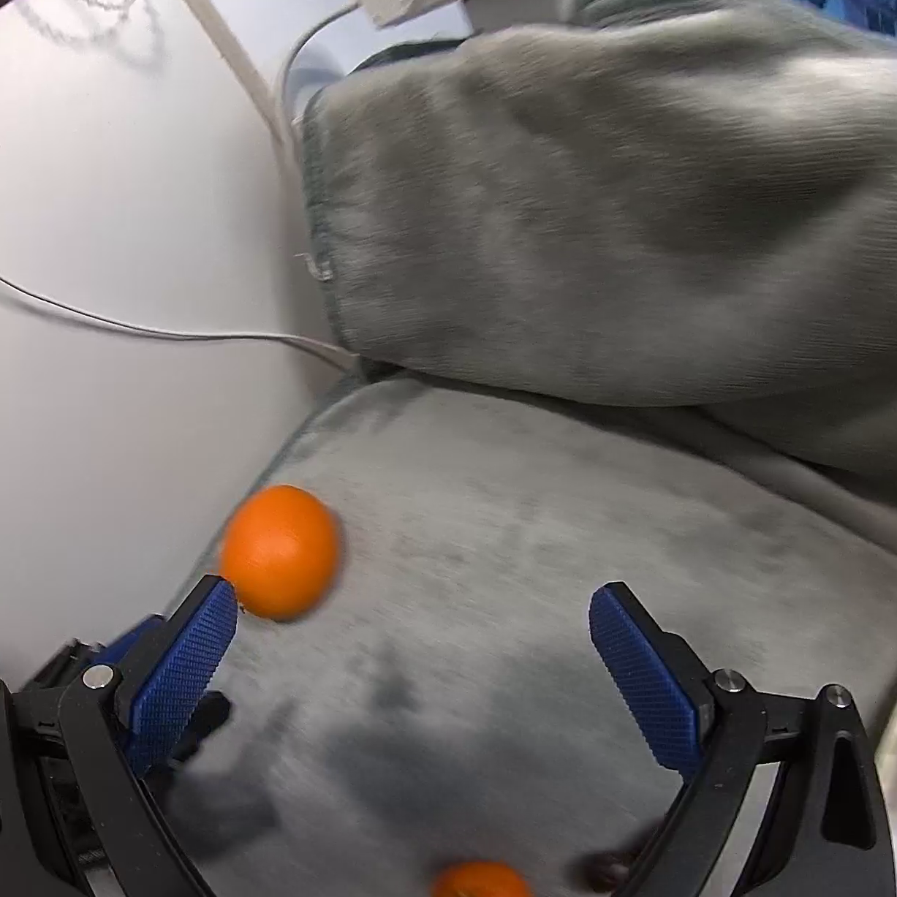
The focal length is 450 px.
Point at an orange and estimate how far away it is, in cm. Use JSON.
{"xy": [278, 555], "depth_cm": 22.0}
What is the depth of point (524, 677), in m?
0.180
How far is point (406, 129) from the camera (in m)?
0.177
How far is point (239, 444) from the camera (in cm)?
31.4
